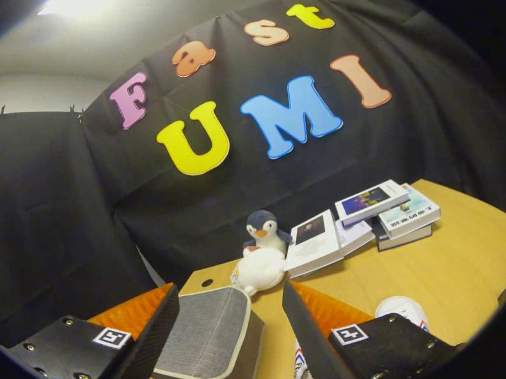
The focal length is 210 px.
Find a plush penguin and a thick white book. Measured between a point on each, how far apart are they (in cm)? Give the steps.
Plush penguin: at (271, 238), depth ≈ 68.4 cm
Thick white book: at (376, 199), depth ≈ 56.5 cm
Offset across the image ≈ 36.7 cm
Depth offset = 68.4 − 56.5 = 11.9 cm
Total distance = √(offset across the image² + depth offset²) = √(36.7² + 11.9²) = 38.6 cm
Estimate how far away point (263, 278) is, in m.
0.554
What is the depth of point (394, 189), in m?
0.543
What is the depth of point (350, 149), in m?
0.729
